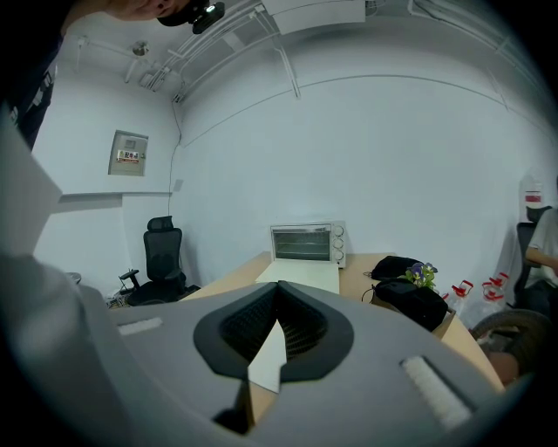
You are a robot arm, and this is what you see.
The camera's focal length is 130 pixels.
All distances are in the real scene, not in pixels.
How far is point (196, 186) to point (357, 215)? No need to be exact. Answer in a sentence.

The vector from point (196, 186) to point (357, 215) has a length of 1.65 m.

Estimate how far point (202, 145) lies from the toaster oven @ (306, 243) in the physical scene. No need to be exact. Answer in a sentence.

Measured in 3D, the distance from the toaster oven @ (306, 243) to point (202, 145) is 1.58 m.

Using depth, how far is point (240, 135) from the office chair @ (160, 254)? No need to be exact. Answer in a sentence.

The estimated distance from the office chair @ (160, 254) to point (240, 135) is 1.50 m.

